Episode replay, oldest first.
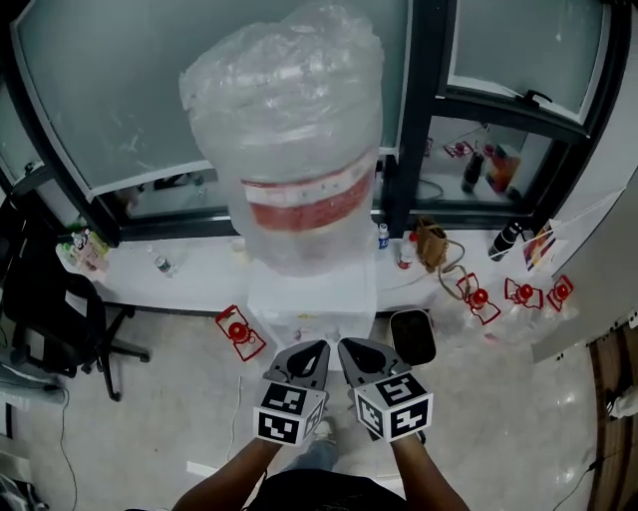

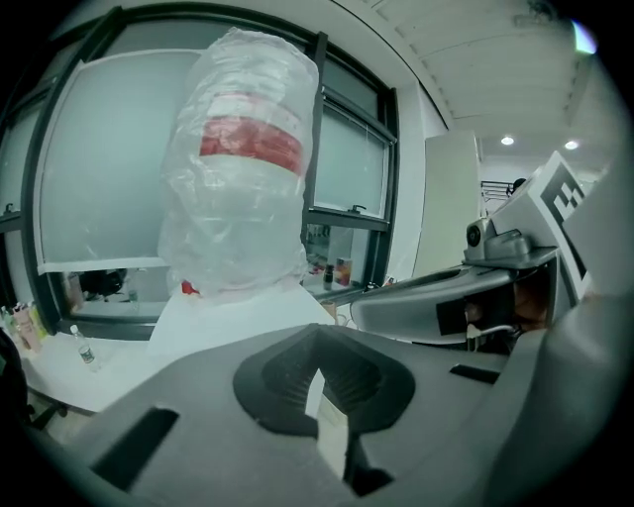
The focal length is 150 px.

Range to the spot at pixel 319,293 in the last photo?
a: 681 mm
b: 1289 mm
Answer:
b
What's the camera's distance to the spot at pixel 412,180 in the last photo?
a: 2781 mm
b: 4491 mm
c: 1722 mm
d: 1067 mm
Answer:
d
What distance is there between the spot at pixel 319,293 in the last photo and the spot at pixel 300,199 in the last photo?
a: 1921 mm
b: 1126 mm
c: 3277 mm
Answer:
b
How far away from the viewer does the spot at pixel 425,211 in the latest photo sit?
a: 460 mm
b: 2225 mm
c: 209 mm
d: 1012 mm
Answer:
d
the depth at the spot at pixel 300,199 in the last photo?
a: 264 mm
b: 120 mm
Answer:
a
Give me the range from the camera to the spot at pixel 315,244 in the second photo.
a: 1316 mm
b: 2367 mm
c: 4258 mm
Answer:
a
